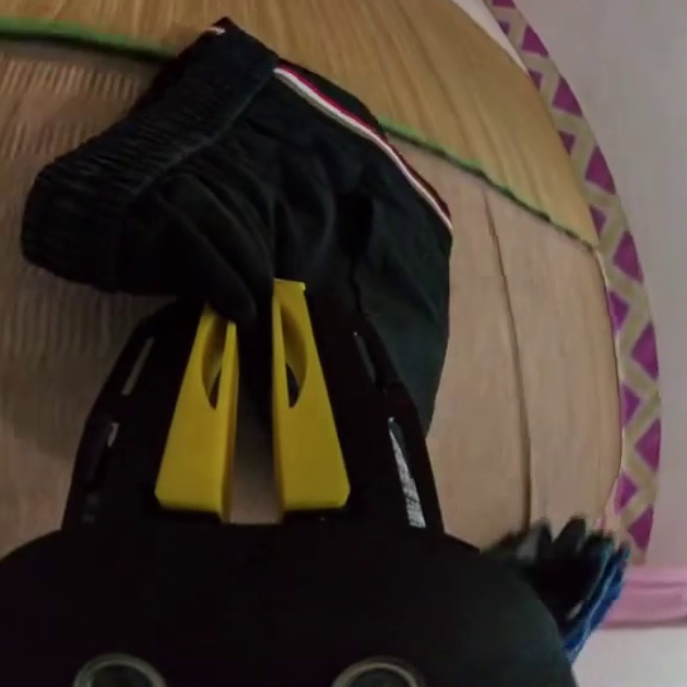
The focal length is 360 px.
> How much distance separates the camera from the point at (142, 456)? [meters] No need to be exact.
That's 0.06 meters.
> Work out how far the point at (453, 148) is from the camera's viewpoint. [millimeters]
Close to 444 millimeters.
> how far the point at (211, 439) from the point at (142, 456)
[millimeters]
~15 millimeters
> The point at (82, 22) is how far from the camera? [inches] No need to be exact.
5 inches.
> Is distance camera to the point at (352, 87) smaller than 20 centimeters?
No.
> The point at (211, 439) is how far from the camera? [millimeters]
Somewhere near 70 millimeters.
